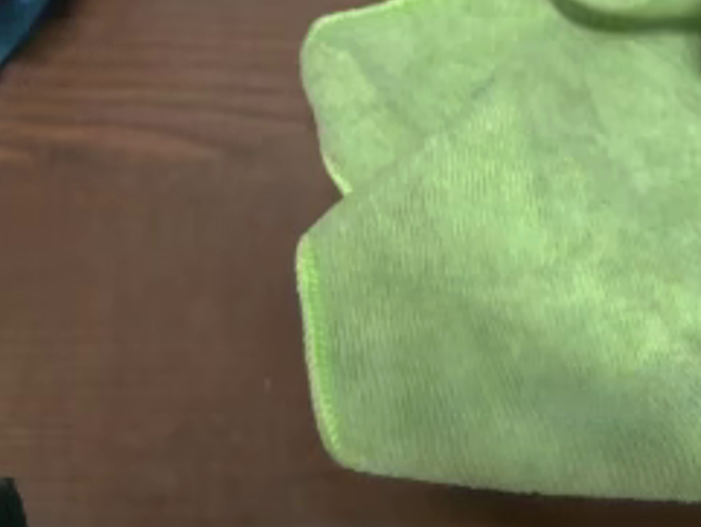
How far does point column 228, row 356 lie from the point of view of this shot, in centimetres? 27.1
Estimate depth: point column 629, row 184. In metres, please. 0.292
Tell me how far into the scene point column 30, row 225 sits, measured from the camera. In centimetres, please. 30.4
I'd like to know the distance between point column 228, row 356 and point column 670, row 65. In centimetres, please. 18.4
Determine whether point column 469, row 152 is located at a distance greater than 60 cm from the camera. No.
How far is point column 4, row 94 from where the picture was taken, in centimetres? 34.4
